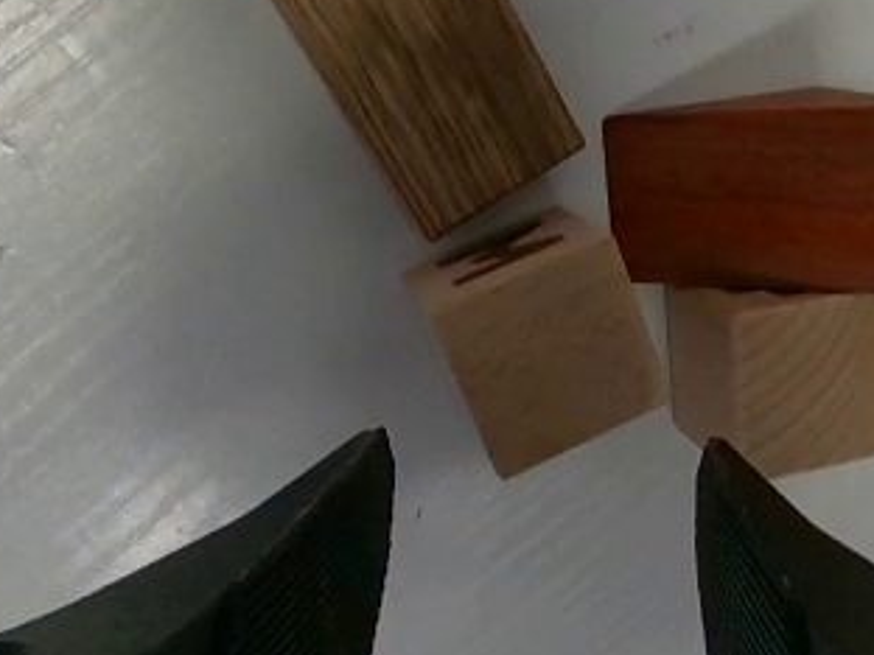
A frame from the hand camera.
Q1. After swapping the positions of the reddish-brown wooden wedge and the light tan wooden cube @ (530, 340) in an editor, which side of the reddish-brown wooden wedge is the light tan wooden cube @ (530, 340) on, right or left?
A1. Right.

Q2. Suppose someone mistakenly exchanged the positions of the dark brown rectangular wooden block @ (396, 9) and the reddish-brown wooden wedge. Would the reddish-brown wooden wedge end up on the right or left of the dark brown rectangular wooden block @ (396, 9) from this camera's view?
A2. Left.

Q3. If the robot must leave behind whichever item appears nearer the bottom of the photo, which of the reddish-brown wooden wedge or the dark brown rectangular wooden block @ (396, 9) does it take?
A3. The dark brown rectangular wooden block.

Q4. Would the light tan wooden cube @ (530, 340) have a smaller row number than the dark brown rectangular wooden block @ (396, 9) in an image array where row 0 is the top?
A4. No.

Q5. If a robot wrongly reported which side of the light tan wooden cube @ (530, 340) the dark brown rectangular wooden block @ (396, 9) is on, what did it report, left or right?
A5. Right.

